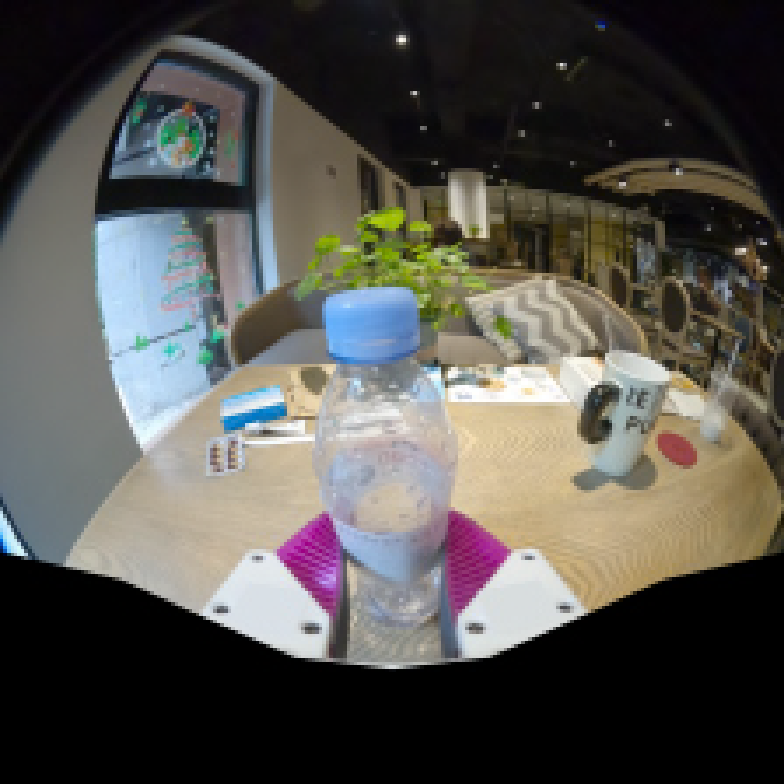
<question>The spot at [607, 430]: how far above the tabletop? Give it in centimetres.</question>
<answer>6.3 centimeters.</answer>
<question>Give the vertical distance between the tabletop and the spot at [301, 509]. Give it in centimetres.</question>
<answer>0.0 centimeters.</answer>
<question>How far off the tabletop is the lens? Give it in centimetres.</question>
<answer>23.1 centimeters.</answer>
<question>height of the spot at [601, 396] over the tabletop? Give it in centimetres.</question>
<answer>10.5 centimeters.</answer>
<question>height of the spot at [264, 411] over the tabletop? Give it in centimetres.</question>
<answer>2.0 centimeters.</answer>
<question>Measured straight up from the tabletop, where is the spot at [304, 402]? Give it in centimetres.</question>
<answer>1.6 centimeters.</answer>
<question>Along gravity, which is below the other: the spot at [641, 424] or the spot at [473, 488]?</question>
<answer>The spot at [473, 488].</answer>
